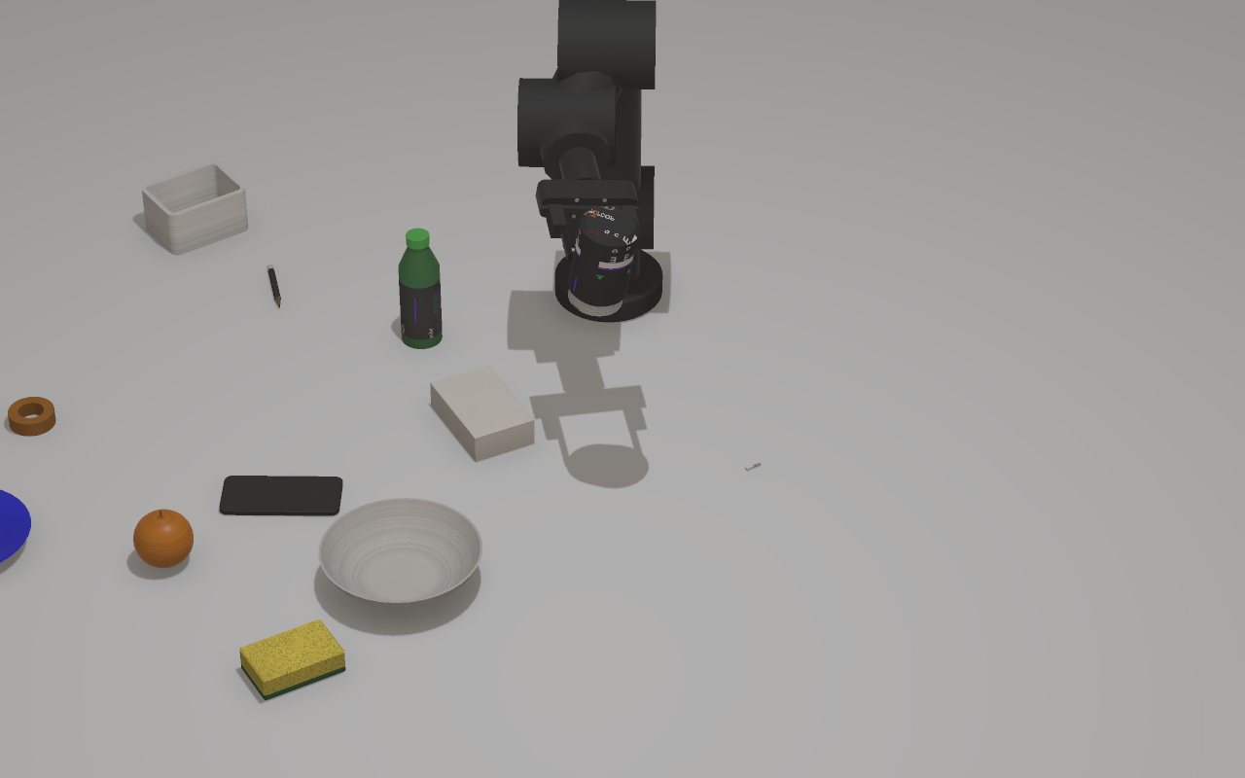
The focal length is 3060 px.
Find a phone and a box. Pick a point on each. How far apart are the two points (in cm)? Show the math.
Phone: at (281, 495), depth ≈ 372.0 cm
Box: at (482, 413), depth ≈ 380.4 cm
Difference across the image ≈ 26.1 cm
Depth difference = 380.4 - 372.0 = 8.4 cm
Total distance = sqrt(difference across the image^2 + depth difference^2) = sqrt(26.1^2 + 8.4^2) = 27.4 cm
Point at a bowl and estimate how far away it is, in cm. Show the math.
Position in the image: (401, 552)
Edges: (319, 553), (481, 553)
Apparent size = 481 - 319 = 162 px
True size ≈ 19.1 cm
Depth = focal length * true size / apparent size = 3060 * 19.1 / 162 = 360.8 cm
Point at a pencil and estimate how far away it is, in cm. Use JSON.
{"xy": [274, 284], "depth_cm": 408.2}
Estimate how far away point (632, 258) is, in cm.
355.0
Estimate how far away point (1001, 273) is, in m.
4.123
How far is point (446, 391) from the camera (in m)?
3.841
